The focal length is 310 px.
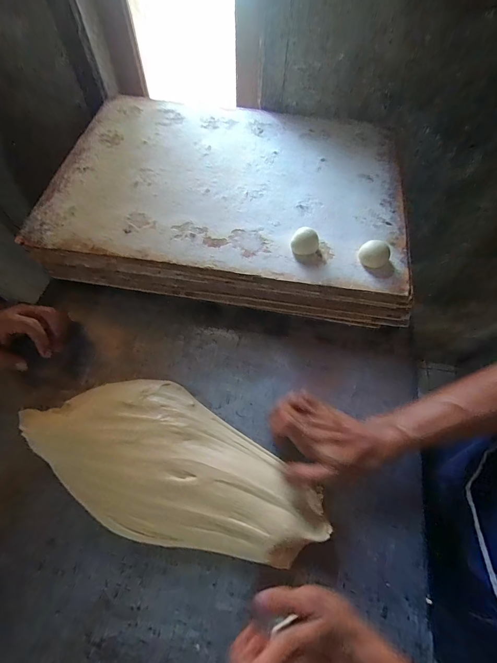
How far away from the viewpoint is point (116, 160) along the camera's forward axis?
0.591m

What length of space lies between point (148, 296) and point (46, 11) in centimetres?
64.5

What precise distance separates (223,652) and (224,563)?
0.074m

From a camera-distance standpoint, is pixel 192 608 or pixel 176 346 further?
pixel 176 346

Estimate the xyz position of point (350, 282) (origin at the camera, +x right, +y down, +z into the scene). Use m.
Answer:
(0.149, -0.071, 0.455)

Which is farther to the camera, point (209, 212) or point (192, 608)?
point (209, 212)

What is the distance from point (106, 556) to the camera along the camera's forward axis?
1.199 feet

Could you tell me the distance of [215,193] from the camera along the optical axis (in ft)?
1.773

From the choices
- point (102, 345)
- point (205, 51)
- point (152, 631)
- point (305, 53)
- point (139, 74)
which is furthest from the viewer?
point (205, 51)

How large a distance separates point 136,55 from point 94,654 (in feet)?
3.391

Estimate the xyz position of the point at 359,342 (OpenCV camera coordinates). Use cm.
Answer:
(18.1, 1.7, 50.6)

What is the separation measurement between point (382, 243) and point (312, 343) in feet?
0.601

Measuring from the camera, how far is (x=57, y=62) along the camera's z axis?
0.719 metres

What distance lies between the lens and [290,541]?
1.160 ft

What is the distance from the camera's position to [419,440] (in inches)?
14.18

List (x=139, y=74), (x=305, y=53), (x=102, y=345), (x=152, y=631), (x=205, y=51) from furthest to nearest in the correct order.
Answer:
1. (x=205, y=51)
2. (x=139, y=74)
3. (x=305, y=53)
4. (x=102, y=345)
5. (x=152, y=631)

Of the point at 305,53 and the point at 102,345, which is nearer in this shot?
the point at 102,345

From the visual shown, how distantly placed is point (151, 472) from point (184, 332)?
0.209 m

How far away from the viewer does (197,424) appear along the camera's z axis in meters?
0.418

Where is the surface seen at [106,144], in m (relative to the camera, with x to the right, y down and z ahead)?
(-0.278, -0.366, 0.609)

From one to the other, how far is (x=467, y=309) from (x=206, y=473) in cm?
119.4

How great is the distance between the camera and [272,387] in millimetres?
464

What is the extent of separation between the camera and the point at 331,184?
0.548 metres
